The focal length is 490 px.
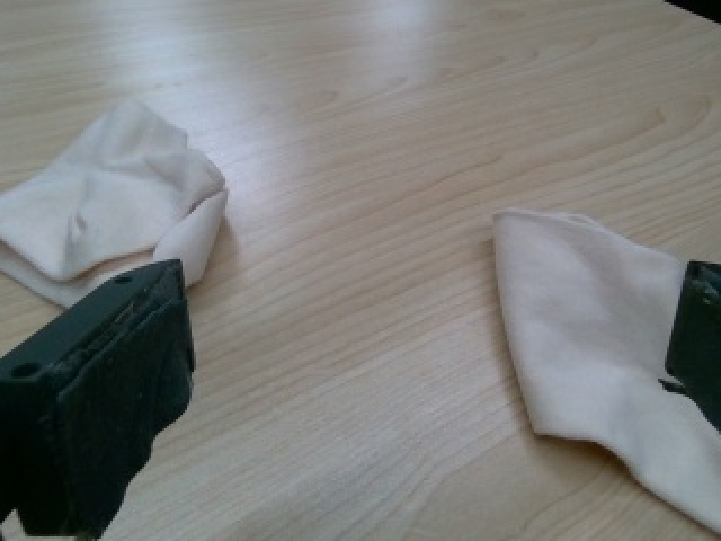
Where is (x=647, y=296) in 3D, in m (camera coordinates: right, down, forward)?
(0.095, 0.009, 0.158)

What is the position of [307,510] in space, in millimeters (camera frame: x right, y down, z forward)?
(-14, 64, 130)

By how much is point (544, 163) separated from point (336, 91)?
4.98 inches

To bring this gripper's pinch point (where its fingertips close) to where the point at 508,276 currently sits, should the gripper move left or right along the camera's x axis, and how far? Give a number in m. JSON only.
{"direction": "right", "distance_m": 0.040}

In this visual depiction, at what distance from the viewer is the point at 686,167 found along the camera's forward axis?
261mm

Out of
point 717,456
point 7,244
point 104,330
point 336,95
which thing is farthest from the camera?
point 336,95

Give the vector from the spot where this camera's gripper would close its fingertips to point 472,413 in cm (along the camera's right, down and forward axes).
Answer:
(2.1, 3.9, 4.1)

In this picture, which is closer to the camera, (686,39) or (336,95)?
(336,95)

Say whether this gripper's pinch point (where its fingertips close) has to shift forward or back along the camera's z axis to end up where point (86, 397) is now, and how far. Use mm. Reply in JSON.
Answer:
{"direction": "back", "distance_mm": 51}

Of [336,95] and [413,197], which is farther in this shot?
[336,95]

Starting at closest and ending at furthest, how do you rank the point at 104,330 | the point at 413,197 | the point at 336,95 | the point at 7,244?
the point at 104,330
the point at 7,244
the point at 413,197
the point at 336,95

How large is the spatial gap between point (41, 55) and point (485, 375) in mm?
312

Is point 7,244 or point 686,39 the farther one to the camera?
point 686,39

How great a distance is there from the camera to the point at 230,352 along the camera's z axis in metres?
0.162

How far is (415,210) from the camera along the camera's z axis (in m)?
0.218

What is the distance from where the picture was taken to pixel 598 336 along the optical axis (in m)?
0.162

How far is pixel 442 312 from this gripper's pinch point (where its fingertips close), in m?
0.070

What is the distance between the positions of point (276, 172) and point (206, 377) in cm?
11.0

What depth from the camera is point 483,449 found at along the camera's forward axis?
144 mm

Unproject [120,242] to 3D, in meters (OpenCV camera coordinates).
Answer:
(-0.080, -0.009, 0.165)

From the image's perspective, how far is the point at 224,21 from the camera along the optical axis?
347 millimetres

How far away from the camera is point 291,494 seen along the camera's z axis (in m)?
0.133

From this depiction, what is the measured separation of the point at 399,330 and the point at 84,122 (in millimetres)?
195

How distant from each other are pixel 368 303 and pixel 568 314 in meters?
0.071

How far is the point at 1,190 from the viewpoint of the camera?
0.689ft

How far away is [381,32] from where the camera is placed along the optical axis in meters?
0.356

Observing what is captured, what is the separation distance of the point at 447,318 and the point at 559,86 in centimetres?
22.0
